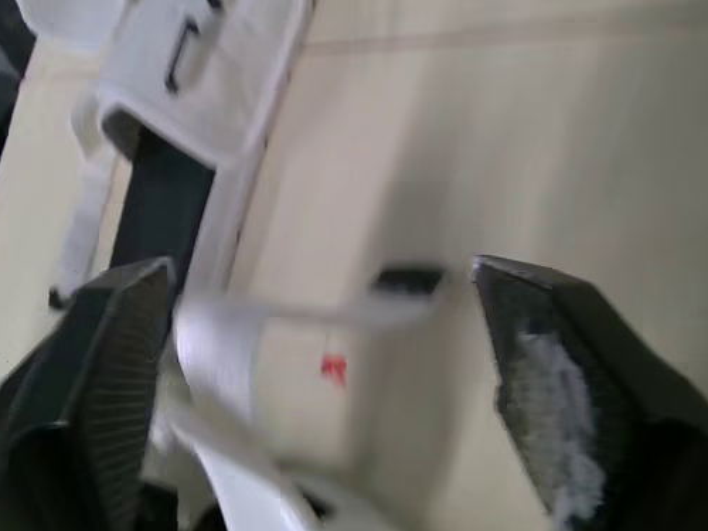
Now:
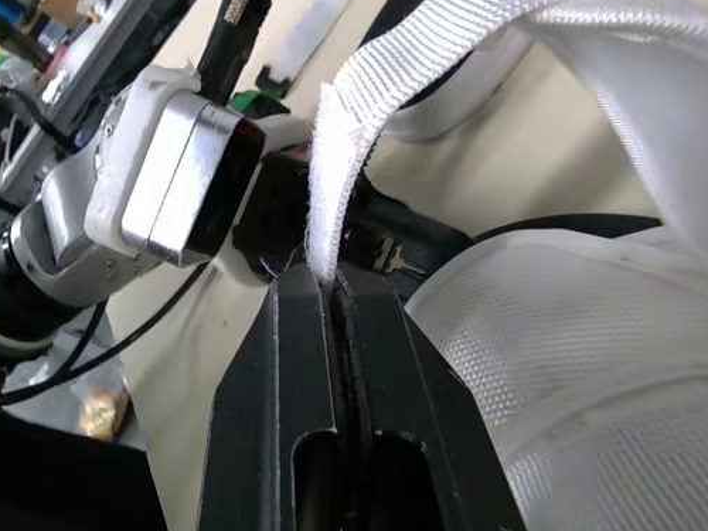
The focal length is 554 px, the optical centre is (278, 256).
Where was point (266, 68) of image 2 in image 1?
[53, 293]
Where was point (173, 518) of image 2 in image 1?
out of view
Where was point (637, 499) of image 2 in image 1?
out of view
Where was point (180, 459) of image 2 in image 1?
out of view
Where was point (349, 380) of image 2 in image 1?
on the gripper
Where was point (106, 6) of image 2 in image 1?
out of view
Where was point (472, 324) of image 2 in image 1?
out of view
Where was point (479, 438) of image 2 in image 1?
on the gripper
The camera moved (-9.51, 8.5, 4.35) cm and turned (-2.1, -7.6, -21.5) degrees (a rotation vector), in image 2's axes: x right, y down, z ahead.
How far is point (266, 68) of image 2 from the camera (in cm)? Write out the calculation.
In image 1: (53, 293)
Lens distortion: small
Without the rotation = (53, 293) rotated by (2.1, 7.6, 21.5) degrees = (139, 204)
Disparity in y = 204 − 68 = 136 px
Pixels from centre = 204 − 256 = -52 px
Depth = (focal length × move down − pixels from centre × move ahead) / disparity = (554 × 8.5 − (-52) × 4.35) / 136 = (4709 − (-226.2)) / 136 = 4935.2 / 136 = 36.3 cm
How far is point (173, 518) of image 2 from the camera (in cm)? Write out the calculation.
In image 1: out of view, so can't triangulate
Depth by eye ≈ 26.0 cm
